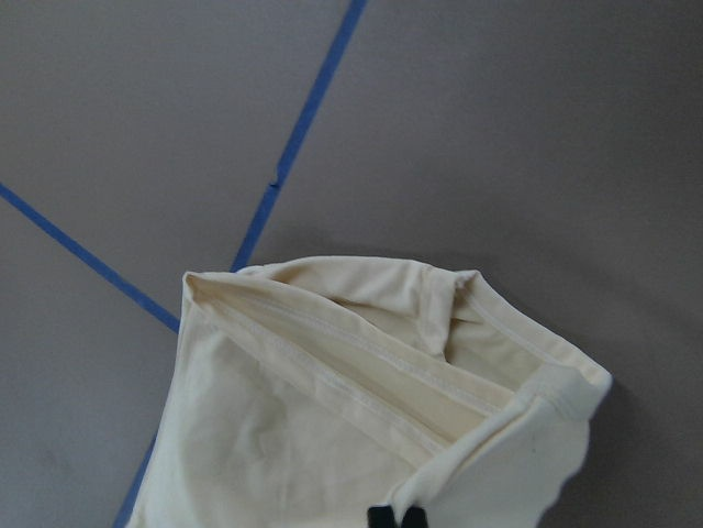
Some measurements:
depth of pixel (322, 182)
Looks like 316 mm.
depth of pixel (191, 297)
Looks like 298 mm.
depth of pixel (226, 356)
Looks like 303 mm.
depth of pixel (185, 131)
Looks like 352 mm.
